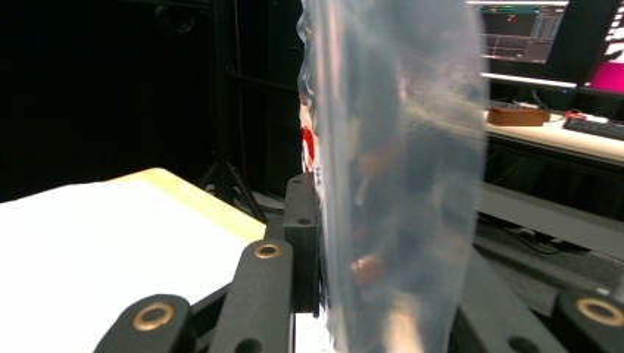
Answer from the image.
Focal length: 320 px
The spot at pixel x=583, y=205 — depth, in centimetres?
155.6
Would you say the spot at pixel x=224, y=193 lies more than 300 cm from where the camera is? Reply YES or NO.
NO.
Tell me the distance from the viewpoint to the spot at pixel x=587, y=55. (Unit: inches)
44.5
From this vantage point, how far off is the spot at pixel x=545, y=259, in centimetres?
161.5
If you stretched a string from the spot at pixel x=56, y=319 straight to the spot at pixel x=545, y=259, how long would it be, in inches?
77.1
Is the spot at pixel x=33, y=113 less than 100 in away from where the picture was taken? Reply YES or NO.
YES.
